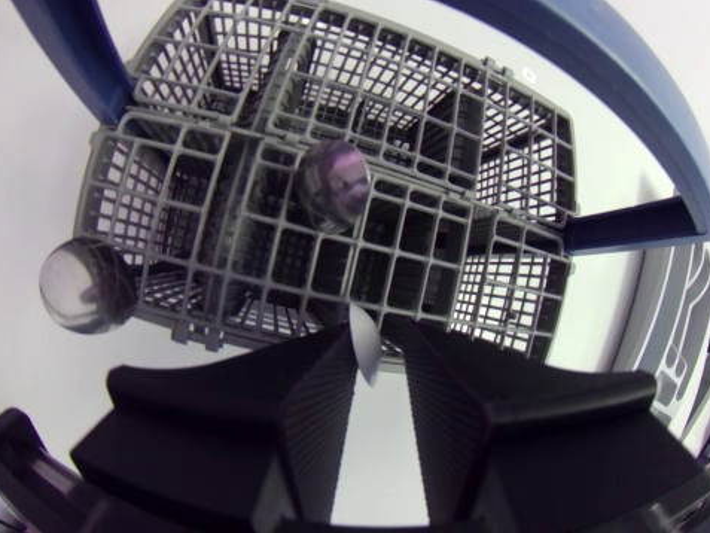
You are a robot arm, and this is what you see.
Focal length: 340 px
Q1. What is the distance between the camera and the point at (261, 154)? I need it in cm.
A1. 11.1 cm, roughly.

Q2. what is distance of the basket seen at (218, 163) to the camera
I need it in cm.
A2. Roughly 10.7 cm from the viewpoint.

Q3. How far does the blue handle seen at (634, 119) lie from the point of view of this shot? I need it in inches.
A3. The depth is 1.5 in.

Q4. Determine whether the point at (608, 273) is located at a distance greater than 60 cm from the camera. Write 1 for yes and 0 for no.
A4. 0

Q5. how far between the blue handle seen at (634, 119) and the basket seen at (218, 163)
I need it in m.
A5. I'd say 0.118 m.

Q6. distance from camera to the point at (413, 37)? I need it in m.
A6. Somewhere near 0.125 m.

